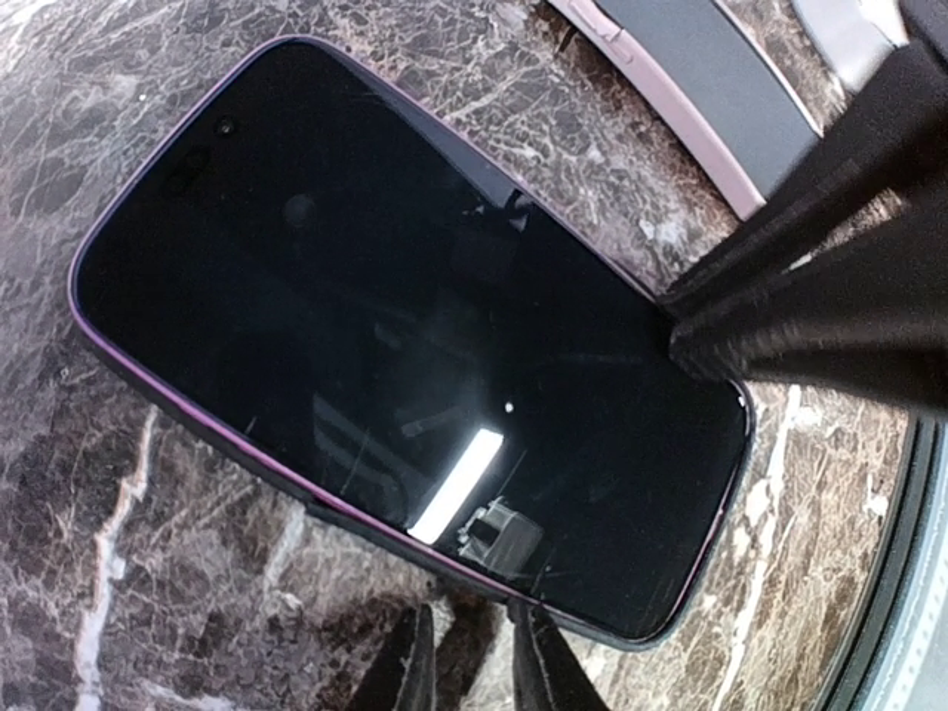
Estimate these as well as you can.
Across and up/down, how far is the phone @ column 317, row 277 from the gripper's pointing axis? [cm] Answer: Left: 2.7 centimetres / up: 6.6 centimetres
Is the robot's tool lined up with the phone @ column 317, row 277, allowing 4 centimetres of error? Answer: No
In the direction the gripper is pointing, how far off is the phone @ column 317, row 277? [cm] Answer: 1.8 centimetres
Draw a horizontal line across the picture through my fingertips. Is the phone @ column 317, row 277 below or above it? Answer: Above
